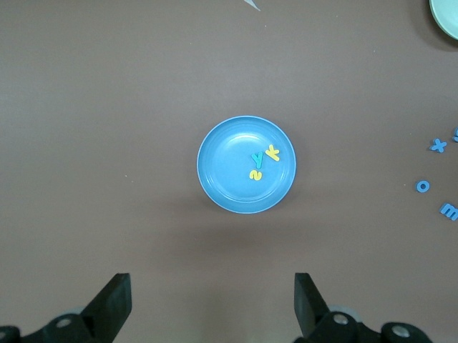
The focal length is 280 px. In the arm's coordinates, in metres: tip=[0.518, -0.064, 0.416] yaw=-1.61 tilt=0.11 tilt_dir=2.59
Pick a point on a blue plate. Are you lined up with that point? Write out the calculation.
Blue plate: pixel (242, 176)
Where the gripper would land: (237, 167)
Error right in the picture ~ 0.010 m
Error up in the picture ~ -0.021 m
Picture right, in the arm's axes = (cos(yaw), sin(yaw)) = (cos(-1.61), sin(-1.61)) = (-0.039, -0.999)
Picture up, in the arm's axes = (-sin(yaw), cos(yaw)) = (0.999, -0.039)
Move = error right * picture right + error up * picture up = 0.010 * (-0.039, -0.999) + (-0.021) * (0.999, -0.039) = (-0.021, -0.009) m
Goal = tip + move = (0.518, -0.064) + (-0.021, -0.009) = (0.497, -0.073) m
Length of the move = sqrt((-0.021)**2 + (-0.009)**2) = 0.023 m
Lined up (within 0.02 m)? 0.023 >= 0.02, so no
